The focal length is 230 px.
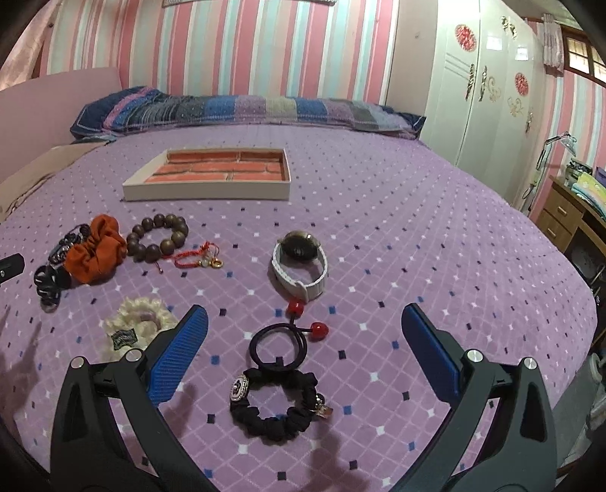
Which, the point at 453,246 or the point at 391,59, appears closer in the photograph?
the point at 453,246

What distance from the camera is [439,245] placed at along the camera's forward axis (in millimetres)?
336

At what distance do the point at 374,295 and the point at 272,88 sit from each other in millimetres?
1789

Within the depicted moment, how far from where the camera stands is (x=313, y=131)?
3.385 feet

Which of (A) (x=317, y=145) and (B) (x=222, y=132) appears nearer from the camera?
(A) (x=317, y=145)

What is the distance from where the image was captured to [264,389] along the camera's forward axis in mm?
154

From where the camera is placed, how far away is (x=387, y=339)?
7.72 inches

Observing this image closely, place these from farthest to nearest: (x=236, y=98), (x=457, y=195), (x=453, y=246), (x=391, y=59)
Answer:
(x=391, y=59) > (x=236, y=98) > (x=457, y=195) > (x=453, y=246)

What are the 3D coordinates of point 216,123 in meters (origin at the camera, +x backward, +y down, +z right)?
(-1.023, -0.591, -0.434)

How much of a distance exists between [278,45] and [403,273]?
6.045ft

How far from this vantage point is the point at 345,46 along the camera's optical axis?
4.386 feet

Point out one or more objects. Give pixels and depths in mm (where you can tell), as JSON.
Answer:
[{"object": "empty brick-lined tray", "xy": [208, 191], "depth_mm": 377}, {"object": "cream scrunchie", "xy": [138, 327], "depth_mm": 159}, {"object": "white wardrobe", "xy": [492, 87]}, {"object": "black scrunchie", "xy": [277, 405], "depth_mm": 145}, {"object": "wooden desk", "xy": [568, 216]}, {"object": "red string charm", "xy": [197, 257]}]

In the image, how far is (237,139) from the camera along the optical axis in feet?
2.462

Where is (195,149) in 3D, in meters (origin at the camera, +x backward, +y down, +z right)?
(-0.543, -0.242, -0.284)

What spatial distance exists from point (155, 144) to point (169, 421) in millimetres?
920

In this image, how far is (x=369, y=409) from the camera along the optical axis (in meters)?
0.147

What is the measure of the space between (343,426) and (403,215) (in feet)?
1.224

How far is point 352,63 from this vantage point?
143.1 cm
